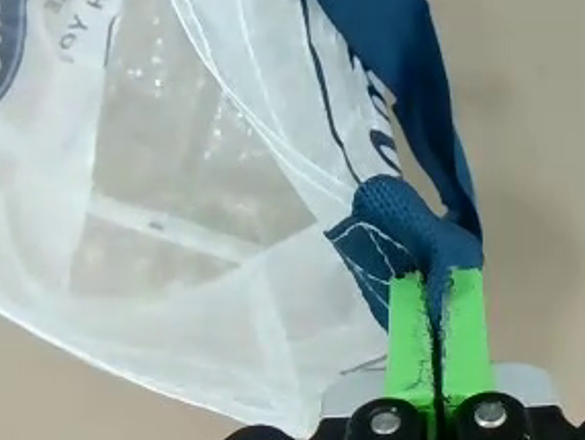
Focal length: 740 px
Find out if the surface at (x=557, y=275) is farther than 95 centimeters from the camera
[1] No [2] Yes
[1]
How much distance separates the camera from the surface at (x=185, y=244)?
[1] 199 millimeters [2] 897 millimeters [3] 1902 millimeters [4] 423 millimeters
[4]
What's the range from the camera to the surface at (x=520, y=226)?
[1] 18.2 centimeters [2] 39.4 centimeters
[2]
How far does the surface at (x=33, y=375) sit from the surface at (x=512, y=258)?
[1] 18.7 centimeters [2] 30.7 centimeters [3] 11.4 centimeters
[2]
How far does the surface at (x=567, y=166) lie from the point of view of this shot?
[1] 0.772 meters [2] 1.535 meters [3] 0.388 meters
[3]
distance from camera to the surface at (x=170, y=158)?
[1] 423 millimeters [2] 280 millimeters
[1]
